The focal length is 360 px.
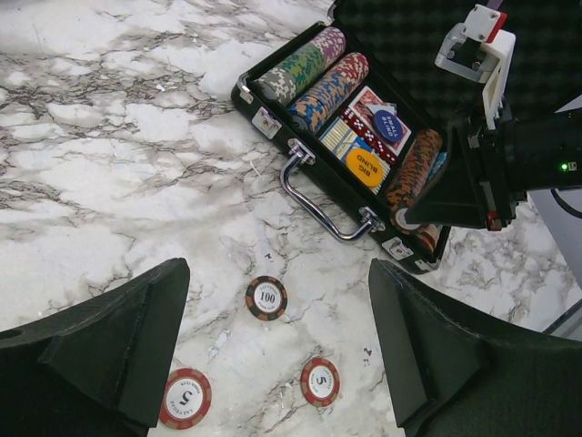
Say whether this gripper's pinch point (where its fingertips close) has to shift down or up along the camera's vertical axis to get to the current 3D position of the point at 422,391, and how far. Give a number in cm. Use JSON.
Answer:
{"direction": "down", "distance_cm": 2.4}

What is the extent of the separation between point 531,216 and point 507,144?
47.0cm

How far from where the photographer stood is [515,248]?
0.573 meters

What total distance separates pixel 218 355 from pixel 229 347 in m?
0.011

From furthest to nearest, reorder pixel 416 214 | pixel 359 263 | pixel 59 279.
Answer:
pixel 359 263, pixel 416 214, pixel 59 279

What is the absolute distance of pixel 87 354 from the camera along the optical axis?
0.076 metres

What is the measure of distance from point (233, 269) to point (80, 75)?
0.711 feet

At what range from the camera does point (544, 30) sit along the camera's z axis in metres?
0.410

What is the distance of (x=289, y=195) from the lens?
1.237 ft

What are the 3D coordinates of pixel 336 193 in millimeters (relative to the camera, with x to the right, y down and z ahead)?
(47, -32, 391)

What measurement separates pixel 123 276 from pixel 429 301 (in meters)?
0.239

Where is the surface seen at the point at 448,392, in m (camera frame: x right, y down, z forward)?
(0.033, 0.036, 0.075)

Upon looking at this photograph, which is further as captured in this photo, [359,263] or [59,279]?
[359,263]

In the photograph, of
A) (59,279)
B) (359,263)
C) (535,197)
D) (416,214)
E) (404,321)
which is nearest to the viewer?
(404,321)

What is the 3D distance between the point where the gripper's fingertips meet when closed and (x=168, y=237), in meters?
0.176

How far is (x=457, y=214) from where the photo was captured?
32.6 cm

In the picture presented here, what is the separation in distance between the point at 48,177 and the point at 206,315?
6.27 inches

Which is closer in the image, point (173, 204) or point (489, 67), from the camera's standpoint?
point (489, 67)

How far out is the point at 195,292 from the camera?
290 millimetres

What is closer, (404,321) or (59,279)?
(404,321)

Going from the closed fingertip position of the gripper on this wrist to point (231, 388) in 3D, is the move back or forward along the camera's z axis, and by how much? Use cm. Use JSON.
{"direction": "forward", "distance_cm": 12.6}

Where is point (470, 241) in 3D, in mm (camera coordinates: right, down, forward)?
(257, 27, 516)

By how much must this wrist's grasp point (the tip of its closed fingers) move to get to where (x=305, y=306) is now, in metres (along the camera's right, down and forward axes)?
(0.017, 0.060, 0.187)

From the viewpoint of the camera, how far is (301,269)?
0.349 meters

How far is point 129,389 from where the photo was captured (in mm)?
96

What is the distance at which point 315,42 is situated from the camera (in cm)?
42.6

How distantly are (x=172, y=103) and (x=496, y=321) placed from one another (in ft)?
1.123
